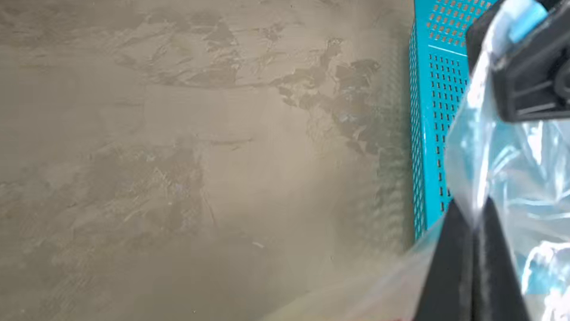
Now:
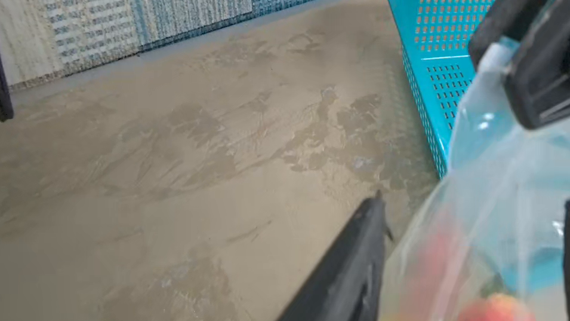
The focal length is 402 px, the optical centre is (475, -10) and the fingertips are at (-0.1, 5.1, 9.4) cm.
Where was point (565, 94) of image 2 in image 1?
[544, 99]
